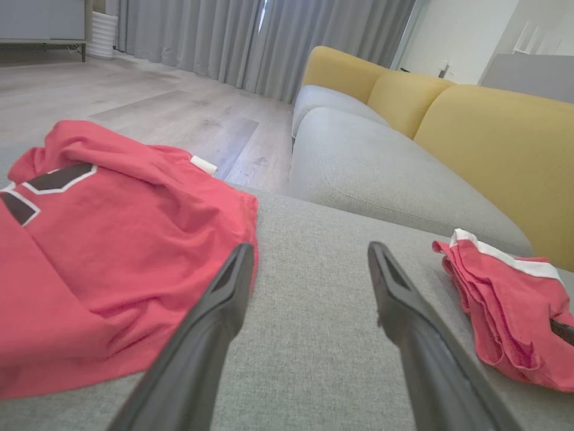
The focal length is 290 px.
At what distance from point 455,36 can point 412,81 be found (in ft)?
2.074

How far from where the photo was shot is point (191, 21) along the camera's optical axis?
319.3 centimetres

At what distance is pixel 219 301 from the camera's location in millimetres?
77

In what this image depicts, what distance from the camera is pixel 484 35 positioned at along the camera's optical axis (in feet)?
5.497

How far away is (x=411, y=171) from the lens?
2.434 feet

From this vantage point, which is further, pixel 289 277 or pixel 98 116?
pixel 98 116

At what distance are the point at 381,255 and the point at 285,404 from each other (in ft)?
0.362

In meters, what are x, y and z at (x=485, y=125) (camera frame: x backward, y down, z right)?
(-1.020, -0.331, 0.727)

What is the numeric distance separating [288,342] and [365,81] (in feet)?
9.120

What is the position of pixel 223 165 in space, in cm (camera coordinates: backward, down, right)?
(-138.6, -22.9, -28.8)

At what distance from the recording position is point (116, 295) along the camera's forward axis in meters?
0.170

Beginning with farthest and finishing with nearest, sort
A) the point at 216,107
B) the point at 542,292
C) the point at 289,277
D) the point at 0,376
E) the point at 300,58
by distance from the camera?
the point at 300,58 > the point at 216,107 > the point at 542,292 > the point at 289,277 > the point at 0,376

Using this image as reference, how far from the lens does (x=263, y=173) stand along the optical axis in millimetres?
1441

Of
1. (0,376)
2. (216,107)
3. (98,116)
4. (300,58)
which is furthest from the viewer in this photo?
(300,58)

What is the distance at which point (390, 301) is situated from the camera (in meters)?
0.078

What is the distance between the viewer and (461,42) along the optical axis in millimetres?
1907

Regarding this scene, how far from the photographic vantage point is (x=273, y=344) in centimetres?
18.1

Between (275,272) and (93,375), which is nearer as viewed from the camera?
(93,375)

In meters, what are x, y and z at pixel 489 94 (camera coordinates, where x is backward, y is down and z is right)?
(-1.086, -0.472, 0.791)

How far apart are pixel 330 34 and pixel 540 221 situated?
3.205 m

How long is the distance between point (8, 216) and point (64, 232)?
3.0 cm

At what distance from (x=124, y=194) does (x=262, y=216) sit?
0.146 metres

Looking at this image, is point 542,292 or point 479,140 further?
point 479,140
